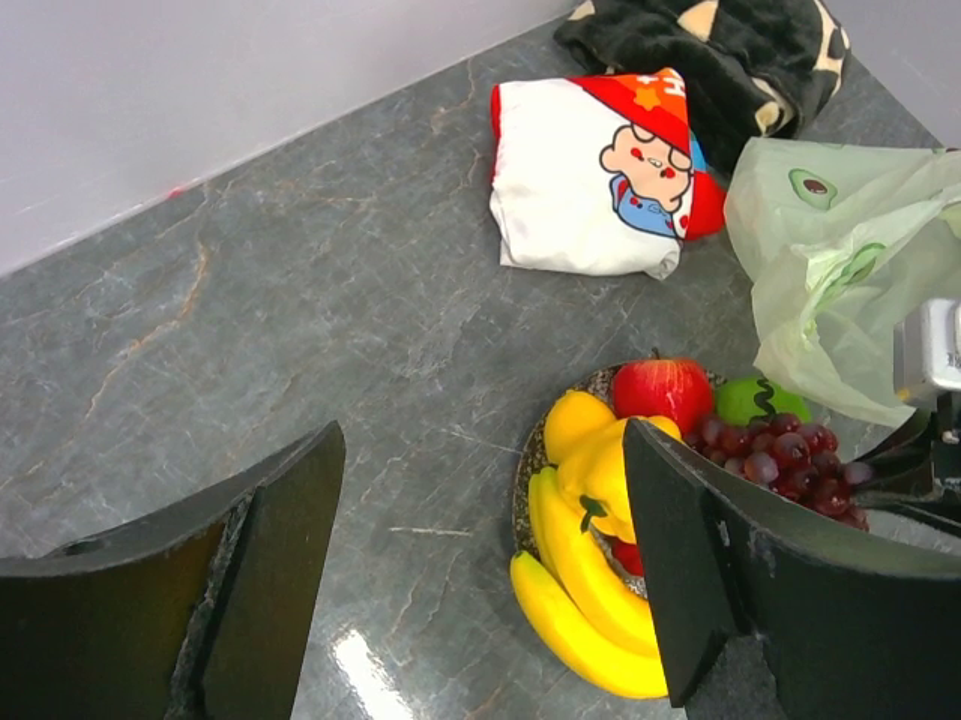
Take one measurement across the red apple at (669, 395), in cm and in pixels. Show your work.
Physical span: about 7.8 cm
Opposite edges: (613, 393), (712, 397)
Span in pixels = sqrt((712 - 613)^2 + (397 - 393)^2) = 99 px
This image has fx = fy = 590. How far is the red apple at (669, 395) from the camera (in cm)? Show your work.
Depth = focal length * physical span / span in pixels = 590 * 7.8 / 99 = 46.5 cm
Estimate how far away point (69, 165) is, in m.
0.47
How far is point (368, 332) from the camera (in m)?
0.53
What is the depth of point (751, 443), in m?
0.39
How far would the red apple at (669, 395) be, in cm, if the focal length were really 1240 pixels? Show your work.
Depth = focal length * physical span / span in pixels = 1240 * 7.8 / 99 = 97.7 cm
